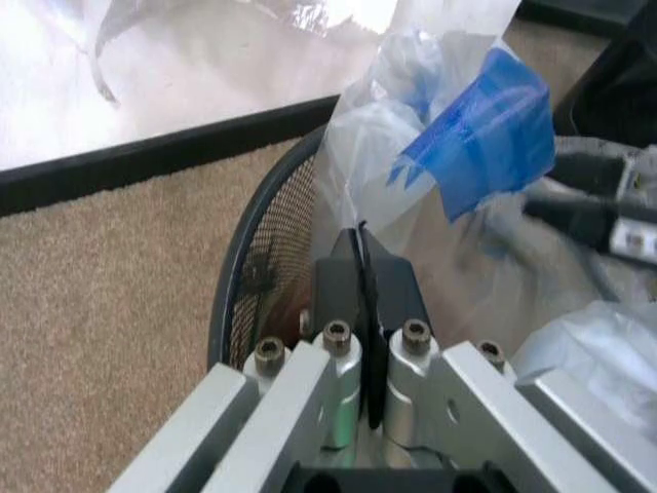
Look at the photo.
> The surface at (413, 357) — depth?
The camera is separated from the surface at (413, 357) by 8.6 centimeters.
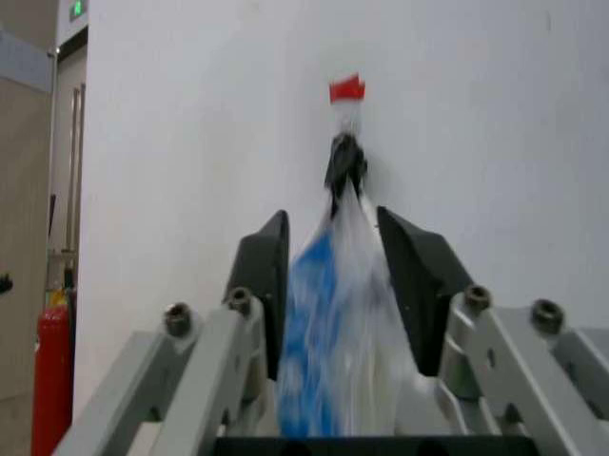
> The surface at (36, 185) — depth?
The camera is separated from the surface at (36, 185) by 179.4 centimeters.
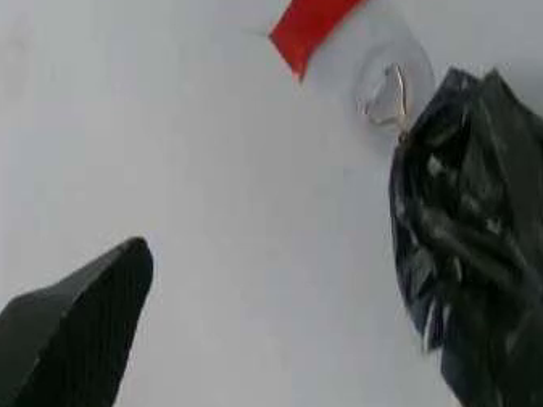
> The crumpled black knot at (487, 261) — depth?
The camera is separated from the crumpled black knot at (487, 261) by 17.5 centimeters.
